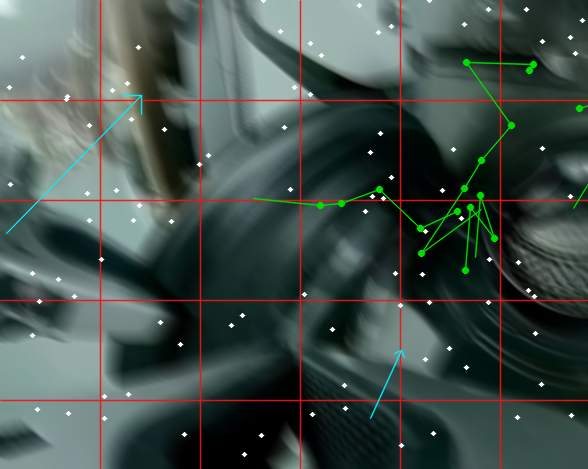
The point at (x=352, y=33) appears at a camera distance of 56 cm.
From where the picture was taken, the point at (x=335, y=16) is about 53 cm away.
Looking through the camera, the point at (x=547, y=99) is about 26 cm away.
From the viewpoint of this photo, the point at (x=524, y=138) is 31 cm away.
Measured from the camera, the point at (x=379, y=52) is 61 cm away.
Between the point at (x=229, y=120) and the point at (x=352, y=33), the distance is 42 cm.
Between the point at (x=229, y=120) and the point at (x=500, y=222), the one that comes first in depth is the point at (x=500, y=222).
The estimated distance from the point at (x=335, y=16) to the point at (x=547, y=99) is 48 cm.
